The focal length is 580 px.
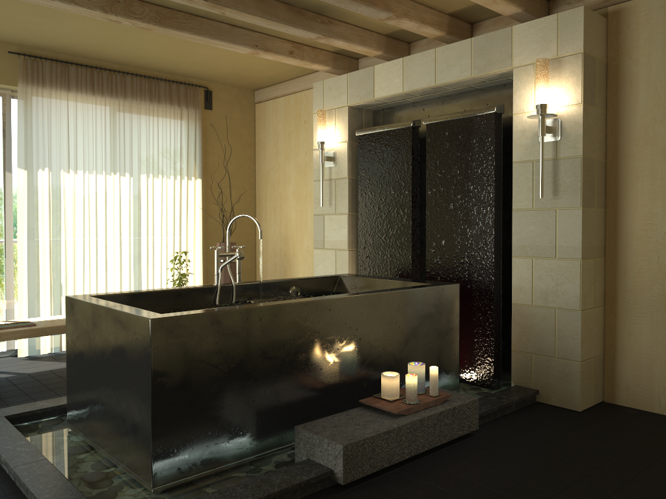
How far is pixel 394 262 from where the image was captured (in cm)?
458

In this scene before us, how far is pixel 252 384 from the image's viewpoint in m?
2.70

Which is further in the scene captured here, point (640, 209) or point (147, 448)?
point (640, 209)

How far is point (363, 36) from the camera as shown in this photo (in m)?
4.45

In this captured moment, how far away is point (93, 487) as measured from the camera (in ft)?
8.08

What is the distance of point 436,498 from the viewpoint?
238 centimetres

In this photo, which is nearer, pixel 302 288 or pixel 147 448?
pixel 147 448

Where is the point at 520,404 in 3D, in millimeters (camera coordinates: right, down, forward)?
(1157, 1010, 3555)

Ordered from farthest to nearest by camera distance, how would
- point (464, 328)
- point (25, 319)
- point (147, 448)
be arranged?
point (25, 319), point (464, 328), point (147, 448)

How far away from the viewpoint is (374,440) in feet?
8.41

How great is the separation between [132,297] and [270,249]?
3069 mm

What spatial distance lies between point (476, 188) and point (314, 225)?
1.73 m

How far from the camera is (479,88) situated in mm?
4282

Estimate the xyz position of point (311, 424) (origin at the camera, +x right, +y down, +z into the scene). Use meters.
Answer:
(-0.10, 0.86, 2.69)

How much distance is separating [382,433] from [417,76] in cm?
277

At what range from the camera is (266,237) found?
251 inches

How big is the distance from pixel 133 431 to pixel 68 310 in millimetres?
937

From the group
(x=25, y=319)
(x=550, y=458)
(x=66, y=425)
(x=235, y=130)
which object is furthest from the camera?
(x=235, y=130)

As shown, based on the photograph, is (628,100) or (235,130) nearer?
(628,100)

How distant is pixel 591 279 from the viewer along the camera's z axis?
3.54 meters

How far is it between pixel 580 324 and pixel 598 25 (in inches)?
72.2

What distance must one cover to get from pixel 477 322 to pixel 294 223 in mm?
2553

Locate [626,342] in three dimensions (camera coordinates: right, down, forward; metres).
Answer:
(1.82, 0.63, 3.58)
